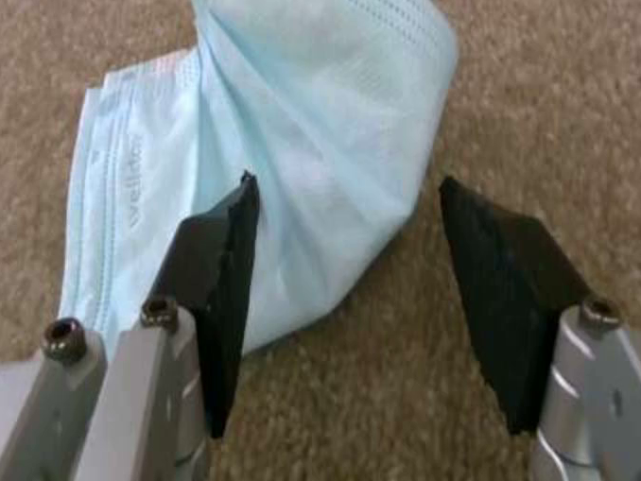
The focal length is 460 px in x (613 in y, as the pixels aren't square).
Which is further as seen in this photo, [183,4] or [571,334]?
[183,4]

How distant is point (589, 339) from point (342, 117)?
75 millimetres

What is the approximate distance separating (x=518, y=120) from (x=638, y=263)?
0.048m

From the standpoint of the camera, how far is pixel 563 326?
0.076 metres

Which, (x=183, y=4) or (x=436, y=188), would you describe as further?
(x=183, y=4)

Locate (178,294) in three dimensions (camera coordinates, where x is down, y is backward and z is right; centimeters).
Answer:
(0.7, -8.3, -2.6)

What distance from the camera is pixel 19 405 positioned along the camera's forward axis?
0.065m

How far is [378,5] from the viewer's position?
0.399 ft

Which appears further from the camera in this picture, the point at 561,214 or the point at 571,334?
the point at 561,214

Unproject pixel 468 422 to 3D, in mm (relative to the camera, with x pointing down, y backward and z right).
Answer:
(32, -109, 35)

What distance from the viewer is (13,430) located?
6.2 centimetres

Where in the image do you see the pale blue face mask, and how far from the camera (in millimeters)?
(274, 160), 128 millimeters

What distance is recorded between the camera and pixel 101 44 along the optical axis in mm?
198

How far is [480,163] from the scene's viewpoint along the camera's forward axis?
0.470ft

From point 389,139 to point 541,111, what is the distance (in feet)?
0.197

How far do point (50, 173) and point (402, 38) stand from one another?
0.423 feet

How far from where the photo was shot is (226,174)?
132mm

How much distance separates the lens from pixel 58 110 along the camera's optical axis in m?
0.180
